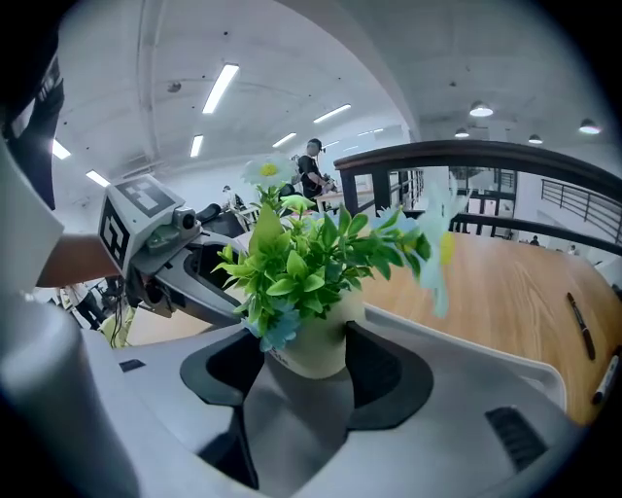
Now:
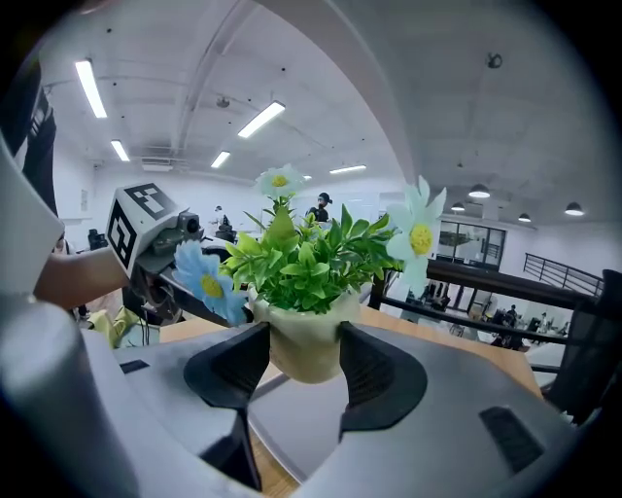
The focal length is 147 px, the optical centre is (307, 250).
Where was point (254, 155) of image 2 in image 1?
[230, 130]
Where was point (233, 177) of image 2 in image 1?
[217, 159]
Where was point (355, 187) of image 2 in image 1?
[345, 131]
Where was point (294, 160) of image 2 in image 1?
[275, 122]
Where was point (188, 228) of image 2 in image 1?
moved
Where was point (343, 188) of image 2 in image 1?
[333, 134]
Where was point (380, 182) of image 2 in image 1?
[371, 119]
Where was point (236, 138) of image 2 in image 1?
[204, 119]
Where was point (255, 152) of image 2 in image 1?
[229, 127]
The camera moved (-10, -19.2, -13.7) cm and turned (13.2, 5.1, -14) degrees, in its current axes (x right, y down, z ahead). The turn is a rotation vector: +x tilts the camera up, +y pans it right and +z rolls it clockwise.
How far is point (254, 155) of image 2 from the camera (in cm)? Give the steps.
In image 1: (230, 130)
Lens distortion: too large to triangulate
Depth ≈ 468.1 cm
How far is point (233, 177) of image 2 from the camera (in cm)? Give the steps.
In image 1: (217, 159)
Lens distortion: too large to triangulate
Depth ≈ 507.2 cm
